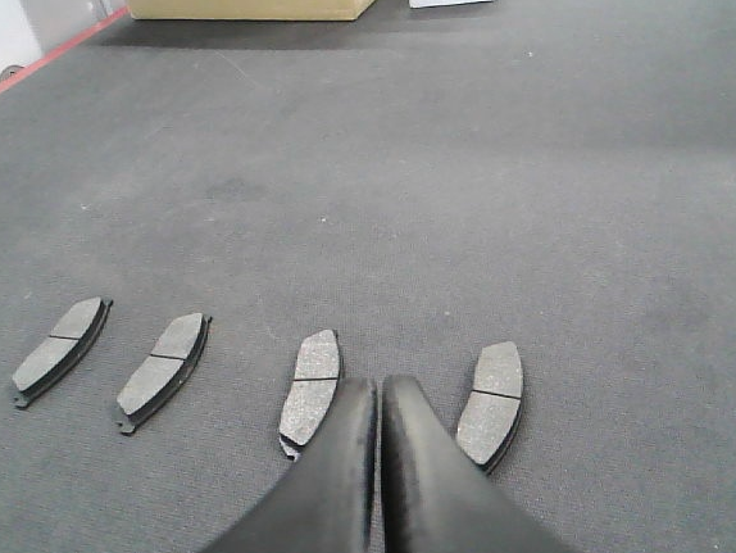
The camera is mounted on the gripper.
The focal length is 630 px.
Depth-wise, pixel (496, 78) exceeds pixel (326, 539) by 72.3 cm.
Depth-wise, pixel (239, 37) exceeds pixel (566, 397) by 62.2 cm.
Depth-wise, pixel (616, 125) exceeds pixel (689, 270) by 18.0 cm.
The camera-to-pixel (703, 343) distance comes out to 43.6 cm.
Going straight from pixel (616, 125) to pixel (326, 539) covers 68.4 cm.
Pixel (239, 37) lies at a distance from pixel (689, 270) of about 81.5 cm.
